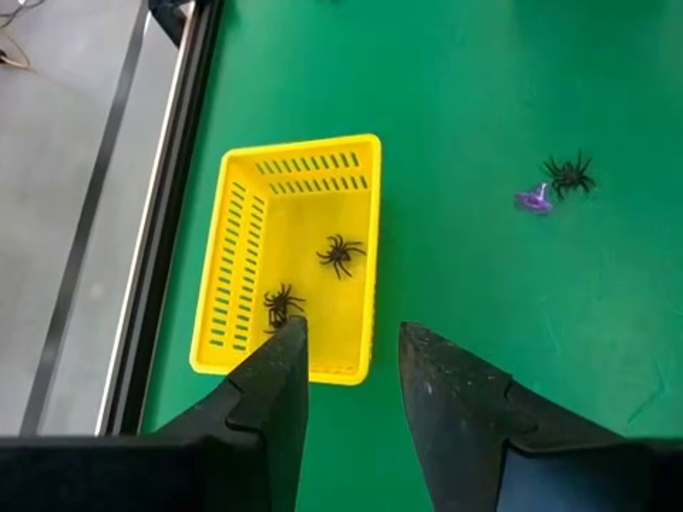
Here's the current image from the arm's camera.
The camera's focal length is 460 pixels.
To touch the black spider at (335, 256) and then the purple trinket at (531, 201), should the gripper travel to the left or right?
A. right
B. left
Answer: A
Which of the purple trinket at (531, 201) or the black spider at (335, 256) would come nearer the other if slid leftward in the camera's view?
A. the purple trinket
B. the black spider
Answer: A
